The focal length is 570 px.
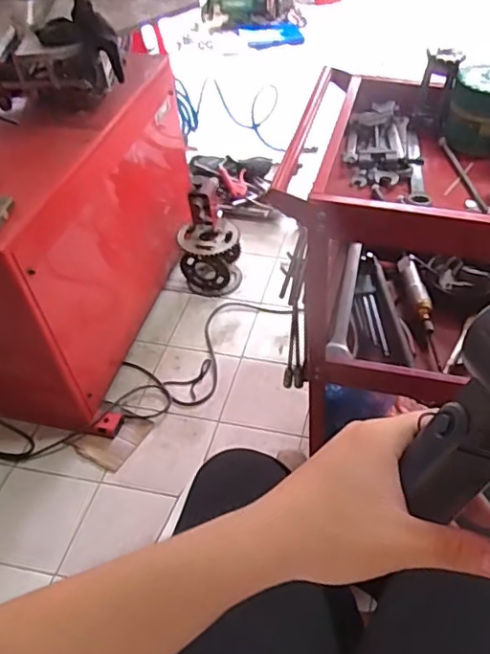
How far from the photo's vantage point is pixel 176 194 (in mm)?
1951

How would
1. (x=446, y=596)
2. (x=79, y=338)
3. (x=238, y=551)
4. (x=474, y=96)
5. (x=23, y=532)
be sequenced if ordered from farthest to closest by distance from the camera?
(x=79, y=338) > (x=23, y=532) > (x=474, y=96) > (x=446, y=596) > (x=238, y=551)

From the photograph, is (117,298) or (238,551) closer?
(238,551)

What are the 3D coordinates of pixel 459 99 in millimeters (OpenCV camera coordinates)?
(321, -336, 838)

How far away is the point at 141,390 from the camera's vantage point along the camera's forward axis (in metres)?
1.445

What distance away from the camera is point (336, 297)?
1032mm

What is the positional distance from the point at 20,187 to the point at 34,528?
0.688 metres

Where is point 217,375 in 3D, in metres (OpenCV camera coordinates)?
(-0.063, 0.128, 1.467)

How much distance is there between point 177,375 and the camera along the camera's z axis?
146.7 centimetres

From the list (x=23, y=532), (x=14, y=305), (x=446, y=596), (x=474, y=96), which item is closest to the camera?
(x=446, y=596)

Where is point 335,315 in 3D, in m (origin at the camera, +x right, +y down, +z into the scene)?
(0.164, -0.018, 1.008)

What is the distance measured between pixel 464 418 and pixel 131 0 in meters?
1.248

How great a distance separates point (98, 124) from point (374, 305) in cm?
72.0

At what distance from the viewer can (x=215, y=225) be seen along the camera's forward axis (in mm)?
1647

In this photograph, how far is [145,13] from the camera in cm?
123.2

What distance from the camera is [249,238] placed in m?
1.927

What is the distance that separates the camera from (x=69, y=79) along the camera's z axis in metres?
1.271

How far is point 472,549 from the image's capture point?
27.4cm

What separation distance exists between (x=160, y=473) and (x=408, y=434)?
1054 millimetres

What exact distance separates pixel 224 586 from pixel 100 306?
1289mm

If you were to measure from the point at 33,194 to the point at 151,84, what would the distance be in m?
0.512

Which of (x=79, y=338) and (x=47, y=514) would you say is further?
(x=79, y=338)

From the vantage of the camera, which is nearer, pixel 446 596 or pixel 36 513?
pixel 446 596
